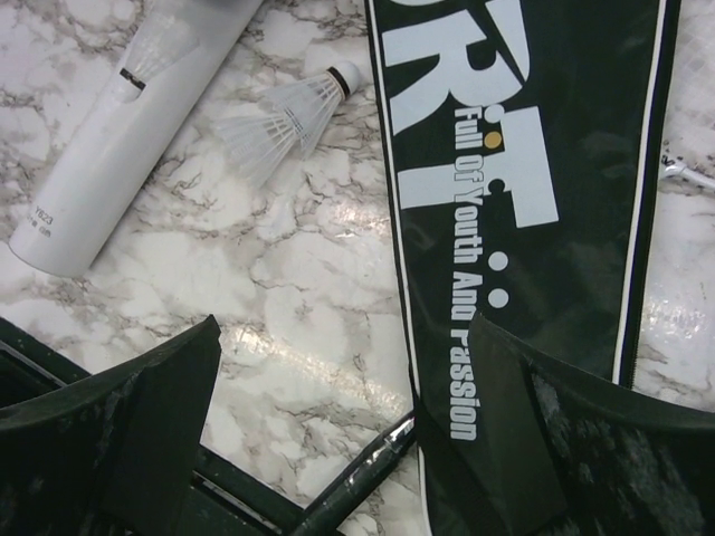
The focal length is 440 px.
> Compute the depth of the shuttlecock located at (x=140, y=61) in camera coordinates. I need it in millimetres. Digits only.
351
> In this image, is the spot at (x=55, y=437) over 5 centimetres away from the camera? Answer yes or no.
Yes
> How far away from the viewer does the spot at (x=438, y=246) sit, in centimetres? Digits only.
30.0
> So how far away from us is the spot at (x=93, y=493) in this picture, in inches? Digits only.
3.1
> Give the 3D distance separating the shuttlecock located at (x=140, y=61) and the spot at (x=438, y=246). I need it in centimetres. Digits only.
28.2
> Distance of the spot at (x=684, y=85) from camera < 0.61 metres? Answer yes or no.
Yes
